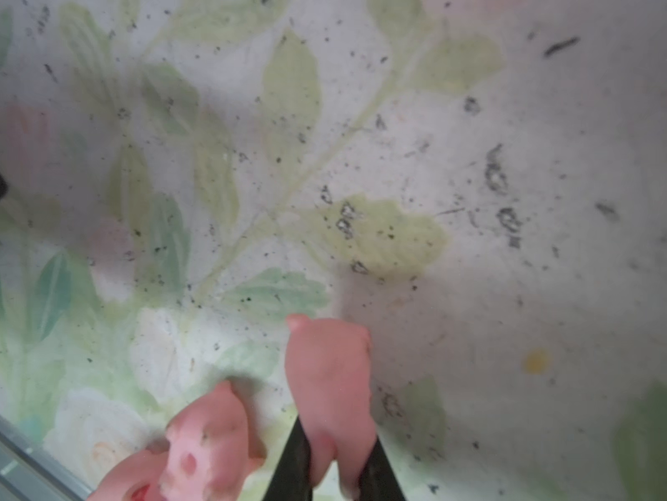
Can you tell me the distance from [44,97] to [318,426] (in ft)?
0.64

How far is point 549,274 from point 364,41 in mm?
97

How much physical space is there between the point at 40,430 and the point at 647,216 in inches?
11.93

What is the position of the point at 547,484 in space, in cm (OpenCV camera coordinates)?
(7.4, 7.6, 9.3)

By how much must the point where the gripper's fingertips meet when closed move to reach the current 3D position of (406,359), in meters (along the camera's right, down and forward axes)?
(0.029, -0.017, 0.012)

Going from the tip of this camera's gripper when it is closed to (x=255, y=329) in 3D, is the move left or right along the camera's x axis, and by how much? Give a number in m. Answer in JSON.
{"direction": "left", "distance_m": 0.032}

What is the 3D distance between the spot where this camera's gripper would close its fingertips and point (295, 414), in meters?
0.03

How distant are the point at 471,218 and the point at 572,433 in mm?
75

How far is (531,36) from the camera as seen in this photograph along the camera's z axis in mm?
90

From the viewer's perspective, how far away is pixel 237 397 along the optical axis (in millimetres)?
125

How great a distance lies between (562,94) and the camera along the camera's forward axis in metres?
0.09

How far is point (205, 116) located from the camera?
0.396ft

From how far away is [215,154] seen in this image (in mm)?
121

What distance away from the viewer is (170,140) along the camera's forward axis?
126 mm

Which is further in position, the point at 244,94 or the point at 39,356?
the point at 39,356

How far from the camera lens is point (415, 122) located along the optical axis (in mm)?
99

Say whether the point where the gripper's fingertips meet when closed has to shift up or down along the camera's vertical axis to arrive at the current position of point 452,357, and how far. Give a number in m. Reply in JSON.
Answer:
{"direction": "up", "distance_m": 0.019}

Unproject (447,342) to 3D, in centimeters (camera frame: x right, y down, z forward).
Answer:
(4.1, 3.1, 10.0)

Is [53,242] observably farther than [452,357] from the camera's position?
Yes

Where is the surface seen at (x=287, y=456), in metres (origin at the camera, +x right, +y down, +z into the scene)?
(-0.012, 0.049, 0.069)

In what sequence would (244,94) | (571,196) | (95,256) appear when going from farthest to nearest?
(95,256), (244,94), (571,196)

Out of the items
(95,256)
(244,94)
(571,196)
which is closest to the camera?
(571,196)

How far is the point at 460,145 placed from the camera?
0.10 m

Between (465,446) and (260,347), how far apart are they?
0.286 feet

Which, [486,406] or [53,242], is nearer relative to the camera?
[486,406]

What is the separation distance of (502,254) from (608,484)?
3.10 inches

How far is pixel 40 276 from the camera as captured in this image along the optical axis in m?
0.15
